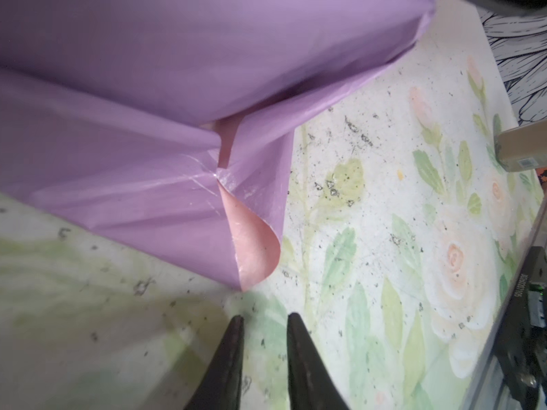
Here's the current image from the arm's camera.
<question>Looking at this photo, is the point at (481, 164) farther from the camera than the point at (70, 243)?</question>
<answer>yes</answer>
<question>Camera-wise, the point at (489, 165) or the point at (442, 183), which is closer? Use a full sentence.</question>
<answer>The point at (489, 165) and the point at (442, 183) differ in depth, and the closer of them is the point at (442, 183).</answer>
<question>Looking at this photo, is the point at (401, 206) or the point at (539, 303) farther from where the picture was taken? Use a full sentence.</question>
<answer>Of the point at (401, 206) and the point at (539, 303), the camera is farther from the point at (539, 303).</answer>
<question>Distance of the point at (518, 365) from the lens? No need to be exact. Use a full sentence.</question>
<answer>The estimated depth of the point at (518, 365) from the camera is 23 centimetres.</answer>
